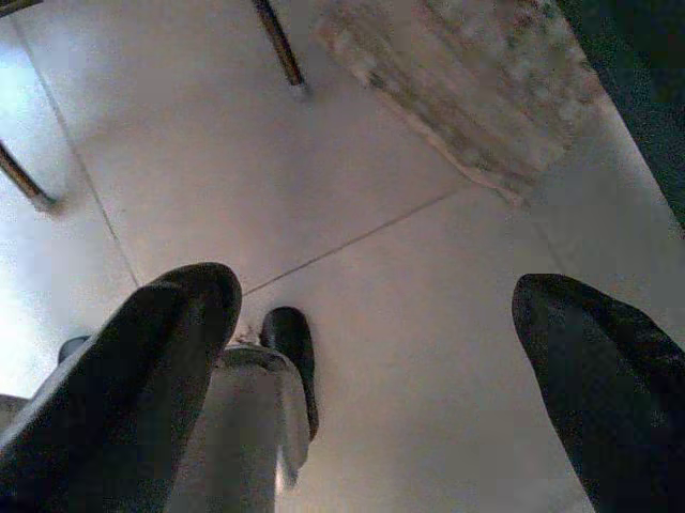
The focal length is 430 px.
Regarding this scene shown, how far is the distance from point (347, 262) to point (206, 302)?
0.553 meters

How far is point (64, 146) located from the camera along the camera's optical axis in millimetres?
617

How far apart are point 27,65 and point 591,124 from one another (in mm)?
852

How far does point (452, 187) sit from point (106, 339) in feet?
2.079

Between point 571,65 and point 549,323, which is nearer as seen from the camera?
point 549,323

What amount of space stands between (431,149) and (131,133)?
0.444 metres

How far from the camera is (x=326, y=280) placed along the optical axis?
2.072 feet

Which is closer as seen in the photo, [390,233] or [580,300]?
[580,300]

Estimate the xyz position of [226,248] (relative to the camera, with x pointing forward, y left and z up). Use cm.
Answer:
(62.6, 16.8, 0.5)

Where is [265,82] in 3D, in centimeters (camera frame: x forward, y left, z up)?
(63.7, 11.3, 25.1)

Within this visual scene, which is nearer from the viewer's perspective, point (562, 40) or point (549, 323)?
point (549, 323)

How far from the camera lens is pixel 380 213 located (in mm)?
645

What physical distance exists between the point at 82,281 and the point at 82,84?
28.4cm

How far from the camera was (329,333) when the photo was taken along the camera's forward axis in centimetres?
62.9

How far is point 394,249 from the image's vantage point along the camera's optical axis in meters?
0.641

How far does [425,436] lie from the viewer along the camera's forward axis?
632 mm

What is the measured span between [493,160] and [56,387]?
2.229 feet

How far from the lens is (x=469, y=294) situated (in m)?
0.646

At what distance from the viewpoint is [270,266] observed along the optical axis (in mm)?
630

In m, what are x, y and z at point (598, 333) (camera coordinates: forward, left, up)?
(0.071, -0.042, -0.014)

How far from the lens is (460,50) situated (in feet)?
2.163
